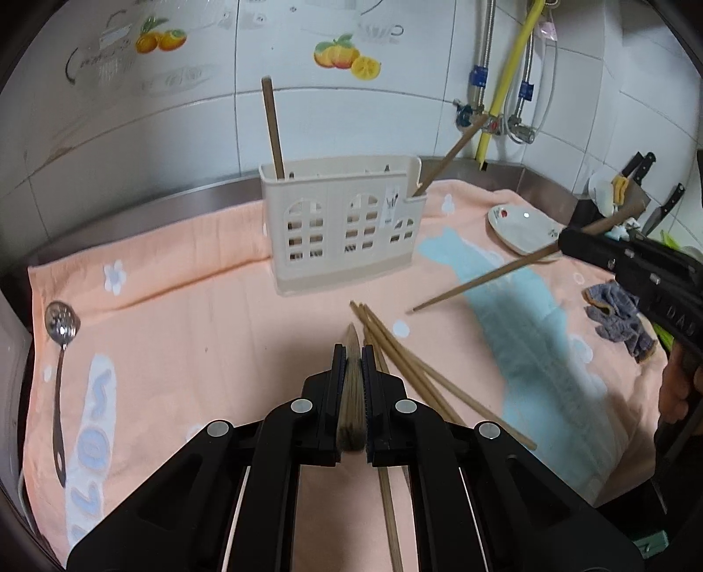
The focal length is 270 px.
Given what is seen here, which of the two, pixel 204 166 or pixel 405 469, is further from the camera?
pixel 204 166

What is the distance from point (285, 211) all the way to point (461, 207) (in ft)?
1.24

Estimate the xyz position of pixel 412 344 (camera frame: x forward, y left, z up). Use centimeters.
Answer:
(27.5, -6.1, -6.3)

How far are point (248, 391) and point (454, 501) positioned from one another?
0.22m

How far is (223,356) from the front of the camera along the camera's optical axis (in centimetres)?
24.1

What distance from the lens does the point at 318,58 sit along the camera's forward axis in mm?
250

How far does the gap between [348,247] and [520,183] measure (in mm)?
539

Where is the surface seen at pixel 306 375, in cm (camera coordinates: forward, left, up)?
(23.8, 4.4, -8.4)

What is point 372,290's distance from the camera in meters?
0.33

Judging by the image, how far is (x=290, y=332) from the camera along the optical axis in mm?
273

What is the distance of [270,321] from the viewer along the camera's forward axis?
0.923 feet

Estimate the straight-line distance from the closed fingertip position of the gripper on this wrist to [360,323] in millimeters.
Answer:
160

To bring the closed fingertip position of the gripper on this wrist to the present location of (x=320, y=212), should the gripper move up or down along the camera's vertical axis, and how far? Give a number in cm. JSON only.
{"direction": "up", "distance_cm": 10.5}

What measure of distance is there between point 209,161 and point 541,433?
487 mm

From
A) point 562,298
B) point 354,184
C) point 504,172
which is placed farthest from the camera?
point 504,172

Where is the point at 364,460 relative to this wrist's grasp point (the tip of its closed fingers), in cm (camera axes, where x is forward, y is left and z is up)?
(5.2, -0.8, -10.4)

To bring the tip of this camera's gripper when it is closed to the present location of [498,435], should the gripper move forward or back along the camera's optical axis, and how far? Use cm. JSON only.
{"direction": "back", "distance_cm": 7.0}

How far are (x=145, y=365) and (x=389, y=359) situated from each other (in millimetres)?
261

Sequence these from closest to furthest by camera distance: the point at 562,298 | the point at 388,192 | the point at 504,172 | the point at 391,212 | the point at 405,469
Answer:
the point at 405,469
the point at 388,192
the point at 391,212
the point at 562,298
the point at 504,172

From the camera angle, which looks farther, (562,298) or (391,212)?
(562,298)

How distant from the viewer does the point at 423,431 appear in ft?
0.22

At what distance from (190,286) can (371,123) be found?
0.34m

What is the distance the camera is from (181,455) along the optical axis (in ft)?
0.17

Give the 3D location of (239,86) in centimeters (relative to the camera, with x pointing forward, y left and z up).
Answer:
(23.6, 13.6, 23.4)

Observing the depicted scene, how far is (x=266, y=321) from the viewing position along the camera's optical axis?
0.28m

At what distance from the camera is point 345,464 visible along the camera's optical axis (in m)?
0.18

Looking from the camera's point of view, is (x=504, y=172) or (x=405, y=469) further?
(x=504, y=172)
